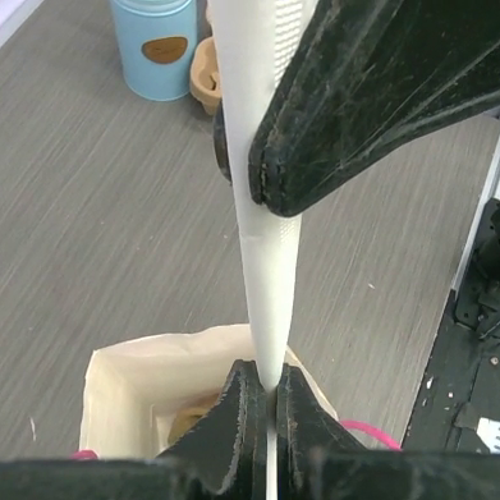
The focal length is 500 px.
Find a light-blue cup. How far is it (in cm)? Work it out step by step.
Position in the image: (157, 44)
Edge pixels: (119, 49), (193, 49)
Size in the image = 193 - 119 = 74 px
Actual size ≈ 9.4 cm
Distance = focal length × actual size / size in the image = 500 × 9.4 / 74 = 63.5 cm
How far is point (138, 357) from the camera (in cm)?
32.3
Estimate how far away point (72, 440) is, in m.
0.528
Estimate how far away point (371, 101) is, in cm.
7.5
